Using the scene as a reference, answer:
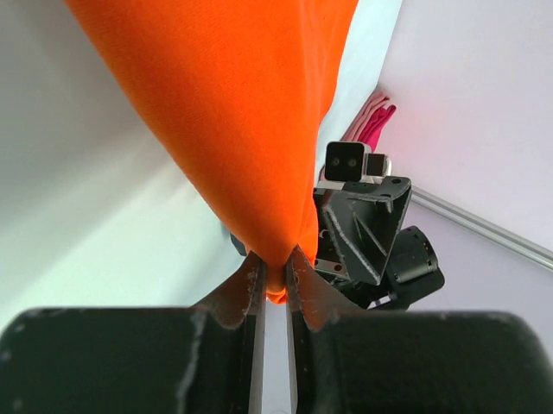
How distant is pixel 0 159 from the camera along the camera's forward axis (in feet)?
0.330

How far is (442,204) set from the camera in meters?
0.794

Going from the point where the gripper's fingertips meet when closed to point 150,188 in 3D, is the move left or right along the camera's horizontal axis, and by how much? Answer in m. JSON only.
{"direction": "left", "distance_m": 0.064}

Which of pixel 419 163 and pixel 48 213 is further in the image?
pixel 419 163

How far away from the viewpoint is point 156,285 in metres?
0.231

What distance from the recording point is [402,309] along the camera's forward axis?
1.090 ft

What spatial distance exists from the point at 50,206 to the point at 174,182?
0.235 ft

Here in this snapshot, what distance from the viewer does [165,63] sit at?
0.301ft

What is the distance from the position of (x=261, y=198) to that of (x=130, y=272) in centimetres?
11.4

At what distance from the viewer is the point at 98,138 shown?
128mm

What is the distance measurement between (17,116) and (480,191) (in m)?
0.778

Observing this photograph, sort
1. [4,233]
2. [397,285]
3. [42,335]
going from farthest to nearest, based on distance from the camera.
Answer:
[397,285] > [4,233] > [42,335]

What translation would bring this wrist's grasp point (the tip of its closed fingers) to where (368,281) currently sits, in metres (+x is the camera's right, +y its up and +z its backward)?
(0.064, -0.032, -0.084)

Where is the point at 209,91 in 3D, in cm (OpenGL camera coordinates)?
(-2.1, 3.5, -10.0)

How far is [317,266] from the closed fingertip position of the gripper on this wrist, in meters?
0.114

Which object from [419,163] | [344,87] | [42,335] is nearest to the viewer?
[42,335]

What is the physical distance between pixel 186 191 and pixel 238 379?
157 mm

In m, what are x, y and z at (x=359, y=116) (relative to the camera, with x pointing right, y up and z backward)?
(0.138, 0.162, -0.586)

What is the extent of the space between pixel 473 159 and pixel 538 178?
0.356ft

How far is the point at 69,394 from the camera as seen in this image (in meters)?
0.029

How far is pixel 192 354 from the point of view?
3.9 cm

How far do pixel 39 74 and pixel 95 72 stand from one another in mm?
19

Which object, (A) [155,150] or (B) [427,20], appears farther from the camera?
(B) [427,20]

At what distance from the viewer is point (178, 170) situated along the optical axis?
0.611 ft

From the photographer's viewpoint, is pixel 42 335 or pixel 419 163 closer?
pixel 42 335

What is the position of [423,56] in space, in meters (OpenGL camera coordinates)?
(0.226, 0.240, -0.524)

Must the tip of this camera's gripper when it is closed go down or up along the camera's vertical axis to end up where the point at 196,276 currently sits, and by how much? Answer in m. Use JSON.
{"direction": "down", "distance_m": 0.039}
